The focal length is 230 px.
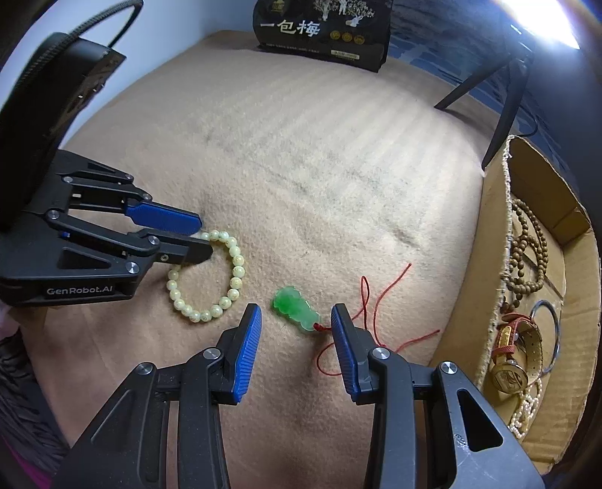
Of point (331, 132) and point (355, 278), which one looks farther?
point (331, 132)

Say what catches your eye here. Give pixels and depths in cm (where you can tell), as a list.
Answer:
- cardboard box (489, 263): 9.7 cm
- red cord (374, 321)
- black package (323, 29)
- green jade pendant (295, 314): 13.2 cm
- metal bangle (553, 338)
- watch (507, 357)

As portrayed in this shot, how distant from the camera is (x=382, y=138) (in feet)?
0.644

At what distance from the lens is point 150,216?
0.134m

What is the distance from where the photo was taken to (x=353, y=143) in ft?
0.629

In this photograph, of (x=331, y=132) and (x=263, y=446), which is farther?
(x=331, y=132)

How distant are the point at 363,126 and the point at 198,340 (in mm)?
235

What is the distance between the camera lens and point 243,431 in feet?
0.344

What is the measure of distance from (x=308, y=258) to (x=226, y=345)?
0.079 meters

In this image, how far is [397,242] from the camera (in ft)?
0.496

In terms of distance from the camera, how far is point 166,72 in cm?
31.2

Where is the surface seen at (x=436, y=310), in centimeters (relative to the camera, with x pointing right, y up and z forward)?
(9.3, -4.0, 13.0)

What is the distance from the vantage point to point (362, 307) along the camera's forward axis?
134 mm

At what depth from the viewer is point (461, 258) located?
5.65 inches

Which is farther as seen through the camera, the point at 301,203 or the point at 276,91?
the point at 276,91

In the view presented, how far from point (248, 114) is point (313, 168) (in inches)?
4.38

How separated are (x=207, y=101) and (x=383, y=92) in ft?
0.754

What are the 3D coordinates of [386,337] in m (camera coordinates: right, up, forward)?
(0.055, -0.053, 0.125)
